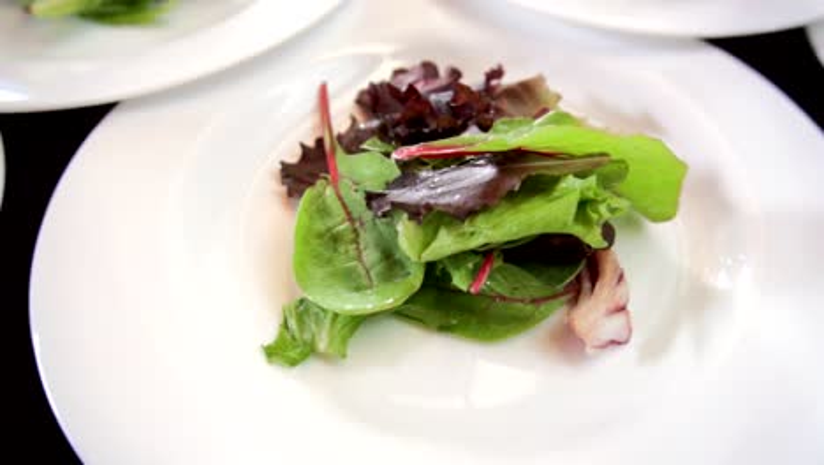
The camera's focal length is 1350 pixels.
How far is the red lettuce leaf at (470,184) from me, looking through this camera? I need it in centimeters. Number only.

44.4

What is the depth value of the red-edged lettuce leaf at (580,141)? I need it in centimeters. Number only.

45.3

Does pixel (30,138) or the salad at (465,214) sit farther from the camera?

pixel (30,138)

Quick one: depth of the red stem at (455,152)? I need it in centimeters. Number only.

45.2

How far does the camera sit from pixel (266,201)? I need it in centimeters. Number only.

49.7

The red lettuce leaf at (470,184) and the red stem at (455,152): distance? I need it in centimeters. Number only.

1.5

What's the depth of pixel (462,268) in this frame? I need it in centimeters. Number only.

45.5

